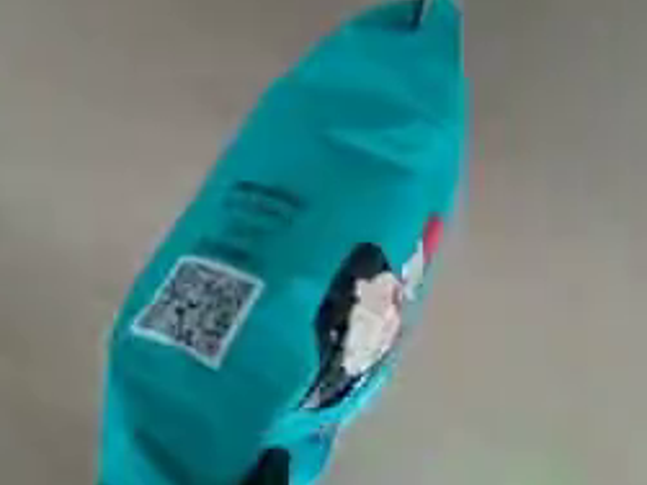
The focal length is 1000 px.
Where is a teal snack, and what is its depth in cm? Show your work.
Position in the image: (261, 326)
Edges: (143, 272), (366, 402)
Span in pixels = √((366 - 143)² + (402 - 272)²) = 258 px
Actual span ≈ 4.1 cm
Depth = focal length · actual span / span in pixels = 1000 · 4.1 / 258 = 15.9 cm
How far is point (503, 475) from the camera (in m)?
0.753
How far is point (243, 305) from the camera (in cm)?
14.9
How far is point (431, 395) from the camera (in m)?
0.690
